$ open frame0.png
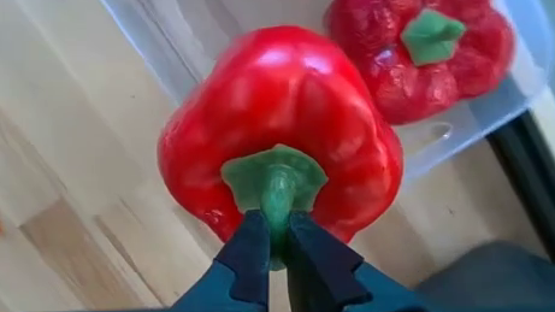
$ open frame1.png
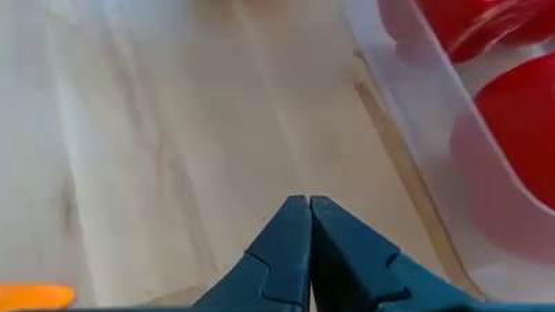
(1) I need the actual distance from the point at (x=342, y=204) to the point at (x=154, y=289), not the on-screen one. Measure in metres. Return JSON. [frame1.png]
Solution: {"result_m": 0.084}
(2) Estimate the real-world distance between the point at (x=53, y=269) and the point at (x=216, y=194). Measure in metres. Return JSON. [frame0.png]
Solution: {"result_m": 0.188}
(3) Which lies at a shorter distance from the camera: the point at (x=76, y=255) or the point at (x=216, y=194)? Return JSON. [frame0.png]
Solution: {"result": "point at (x=216, y=194)"}
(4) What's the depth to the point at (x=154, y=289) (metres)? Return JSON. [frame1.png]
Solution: {"result_m": 0.166}
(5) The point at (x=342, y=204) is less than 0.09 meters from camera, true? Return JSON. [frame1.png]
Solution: {"result": false}
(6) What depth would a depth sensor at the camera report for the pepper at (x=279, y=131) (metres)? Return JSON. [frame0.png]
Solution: {"result_m": 0.115}
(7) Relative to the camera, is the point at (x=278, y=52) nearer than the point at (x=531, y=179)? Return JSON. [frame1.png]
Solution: {"result": false}
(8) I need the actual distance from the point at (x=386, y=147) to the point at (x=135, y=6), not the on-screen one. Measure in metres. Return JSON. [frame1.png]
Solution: {"result_m": 0.141}
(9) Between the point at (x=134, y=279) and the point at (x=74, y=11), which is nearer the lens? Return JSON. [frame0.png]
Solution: {"result": "point at (x=74, y=11)"}
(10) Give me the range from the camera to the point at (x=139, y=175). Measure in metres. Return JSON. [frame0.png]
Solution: {"result_m": 0.236}
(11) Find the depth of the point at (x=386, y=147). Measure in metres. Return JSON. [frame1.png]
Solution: {"result_m": 0.211}
